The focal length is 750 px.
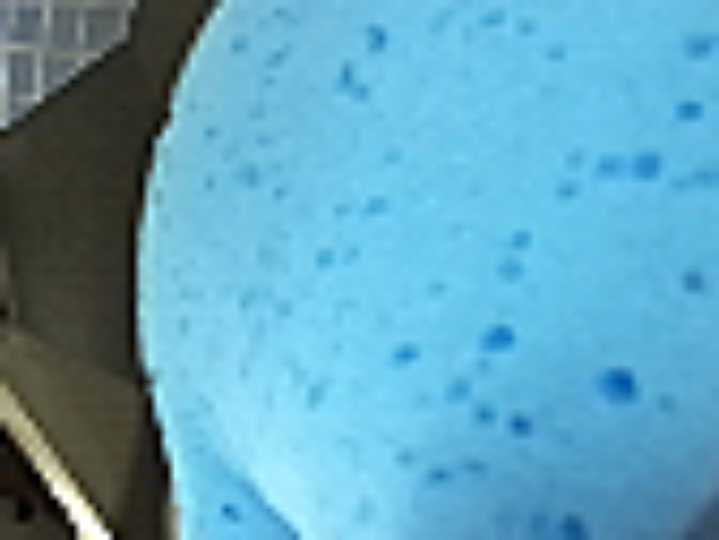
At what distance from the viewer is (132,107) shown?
50.0cm

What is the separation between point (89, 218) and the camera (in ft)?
1.650

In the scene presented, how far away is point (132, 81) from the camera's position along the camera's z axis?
503mm

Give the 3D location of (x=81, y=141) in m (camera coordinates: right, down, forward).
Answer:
(-0.198, -0.091, 0.513)

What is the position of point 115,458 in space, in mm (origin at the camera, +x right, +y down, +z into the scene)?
(-103, 80, 308)

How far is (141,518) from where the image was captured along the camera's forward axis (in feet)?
0.993

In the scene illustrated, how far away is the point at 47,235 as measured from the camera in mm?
516

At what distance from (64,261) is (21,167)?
0.086m

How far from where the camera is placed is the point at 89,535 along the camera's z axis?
28.9cm

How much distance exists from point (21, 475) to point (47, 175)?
29.1 cm

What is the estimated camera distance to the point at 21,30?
75.7 centimetres

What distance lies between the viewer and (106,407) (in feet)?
1.038

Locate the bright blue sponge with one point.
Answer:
(543, 227)
